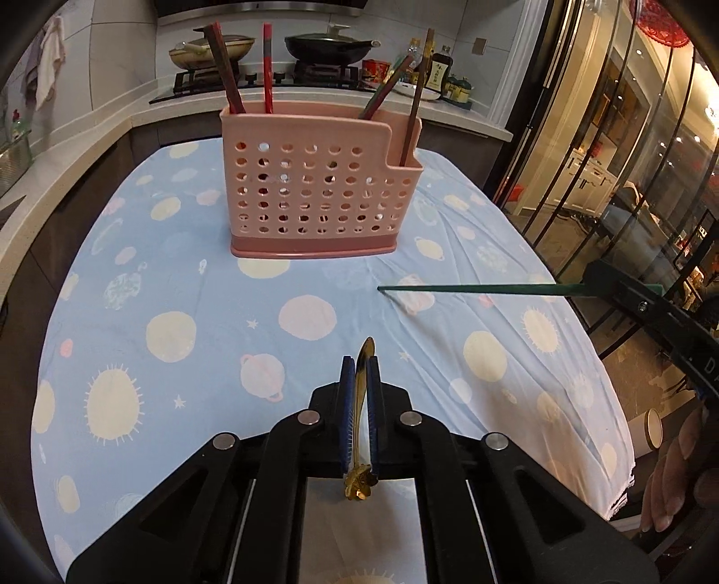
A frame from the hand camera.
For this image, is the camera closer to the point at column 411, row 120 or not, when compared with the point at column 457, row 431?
No.
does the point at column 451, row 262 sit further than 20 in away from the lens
No.
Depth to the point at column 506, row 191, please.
Its depth is about 39.6 in.
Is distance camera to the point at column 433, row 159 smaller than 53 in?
Yes.
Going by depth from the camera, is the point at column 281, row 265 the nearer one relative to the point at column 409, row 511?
No.
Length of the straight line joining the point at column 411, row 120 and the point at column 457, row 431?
It comes to 11.6 in.
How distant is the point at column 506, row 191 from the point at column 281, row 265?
Somewhere around 43.0 in.
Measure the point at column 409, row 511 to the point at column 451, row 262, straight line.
Somewhere around 10.7 in.
